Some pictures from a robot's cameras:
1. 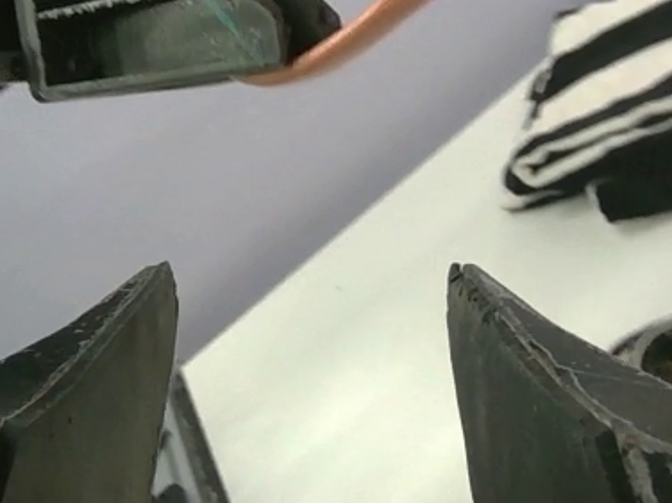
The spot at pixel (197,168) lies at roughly 806 mm from the camera.
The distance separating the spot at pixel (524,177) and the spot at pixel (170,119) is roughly 364 mm.
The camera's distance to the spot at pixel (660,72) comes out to 603 mm.
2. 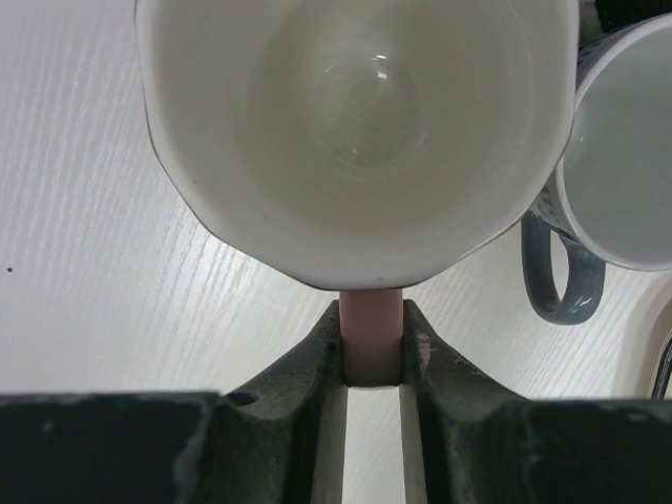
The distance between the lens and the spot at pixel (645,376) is 232 mm.
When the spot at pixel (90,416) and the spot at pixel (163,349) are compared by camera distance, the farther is the spot at pixel (163,349).
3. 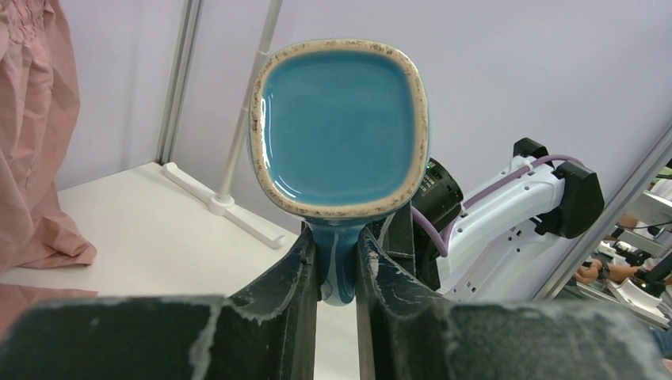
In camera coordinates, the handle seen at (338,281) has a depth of 91 mm.
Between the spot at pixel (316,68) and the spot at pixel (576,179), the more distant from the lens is the spot at pixel (576,179).
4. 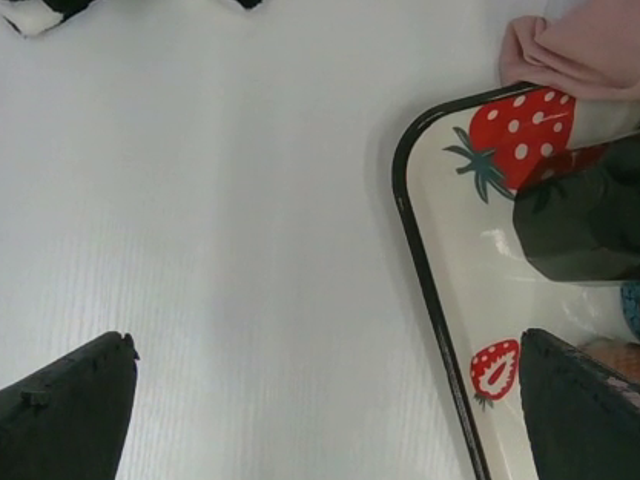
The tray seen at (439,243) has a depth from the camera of 388 mm.
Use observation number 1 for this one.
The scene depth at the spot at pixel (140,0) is 203 mm.
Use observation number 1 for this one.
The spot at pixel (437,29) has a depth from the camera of 848 mm.
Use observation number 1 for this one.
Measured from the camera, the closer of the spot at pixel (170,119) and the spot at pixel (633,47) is the spot at pixel (633,47).
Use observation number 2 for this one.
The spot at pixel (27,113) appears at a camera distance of 194 mm.
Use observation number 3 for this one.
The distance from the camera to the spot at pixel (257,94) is 97 mm.
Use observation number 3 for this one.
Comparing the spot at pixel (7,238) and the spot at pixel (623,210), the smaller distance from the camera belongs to the spot at pixel (7,238).
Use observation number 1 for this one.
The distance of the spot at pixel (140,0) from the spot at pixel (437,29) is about 690 mm.
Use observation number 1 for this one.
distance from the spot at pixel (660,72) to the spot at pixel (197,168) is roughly 453 mm
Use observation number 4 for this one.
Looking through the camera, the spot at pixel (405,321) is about 384 mm away.
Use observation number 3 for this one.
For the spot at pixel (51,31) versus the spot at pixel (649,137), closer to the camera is the spot at pixel (51,31).
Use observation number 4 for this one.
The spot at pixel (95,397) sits 123 mm from the camera.
